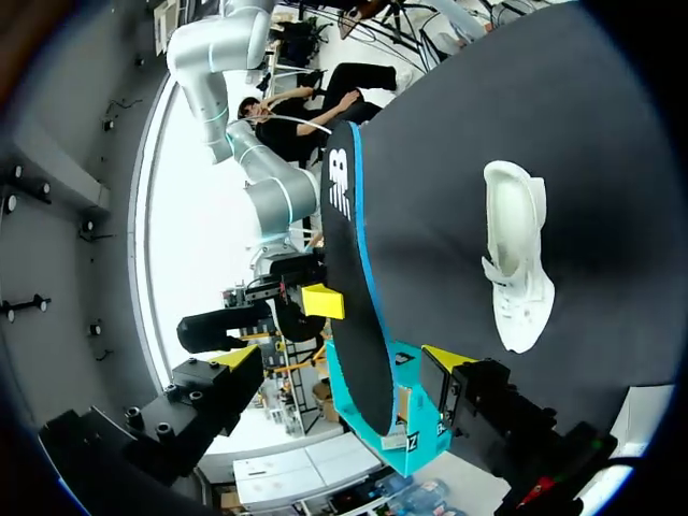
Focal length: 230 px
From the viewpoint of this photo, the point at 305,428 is two hundred seventy-one centimetres away.
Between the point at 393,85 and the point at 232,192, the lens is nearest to the point at 393,85.
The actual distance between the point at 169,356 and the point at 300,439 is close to two hundred twenty-two centimetres.
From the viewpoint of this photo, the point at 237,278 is two hundred eighty-two centimetres away.
